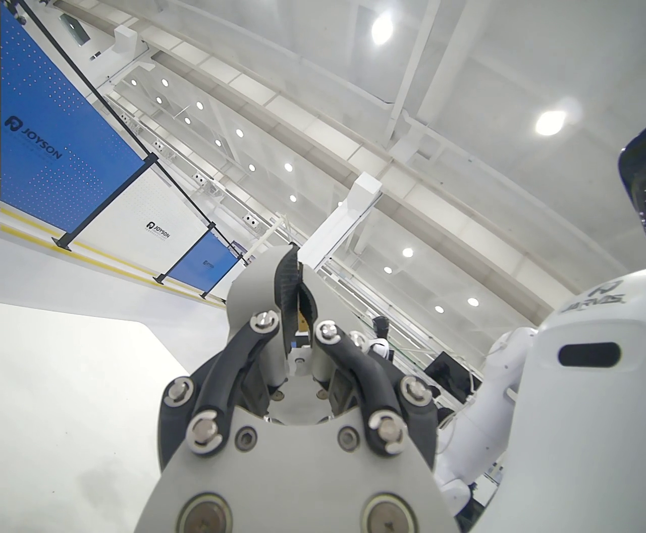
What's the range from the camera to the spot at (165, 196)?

2.5 m

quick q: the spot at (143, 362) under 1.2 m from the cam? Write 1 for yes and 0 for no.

1

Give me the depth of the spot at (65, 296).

1.5 m

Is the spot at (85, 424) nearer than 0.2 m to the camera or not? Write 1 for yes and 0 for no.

0

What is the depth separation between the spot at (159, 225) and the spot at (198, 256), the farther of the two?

0.9 m

